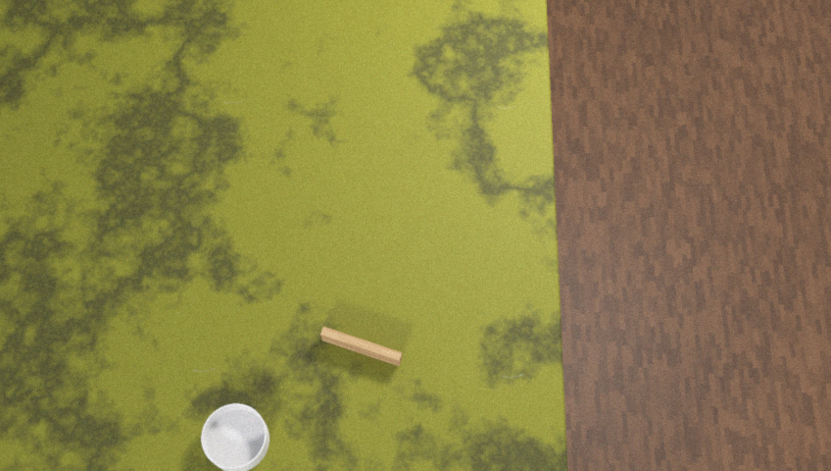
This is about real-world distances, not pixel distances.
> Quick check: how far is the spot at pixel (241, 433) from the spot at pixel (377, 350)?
17.0 cm
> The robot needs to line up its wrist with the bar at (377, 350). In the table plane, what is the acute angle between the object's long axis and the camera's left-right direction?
19°
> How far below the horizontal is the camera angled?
67°
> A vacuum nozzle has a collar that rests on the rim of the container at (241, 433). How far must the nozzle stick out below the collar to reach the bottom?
2.1 cm
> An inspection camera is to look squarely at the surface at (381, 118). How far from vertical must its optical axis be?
0°
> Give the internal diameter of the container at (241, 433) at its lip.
6.5 cm
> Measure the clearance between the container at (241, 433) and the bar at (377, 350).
10.8 cm
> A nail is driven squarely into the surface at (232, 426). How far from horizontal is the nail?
90°
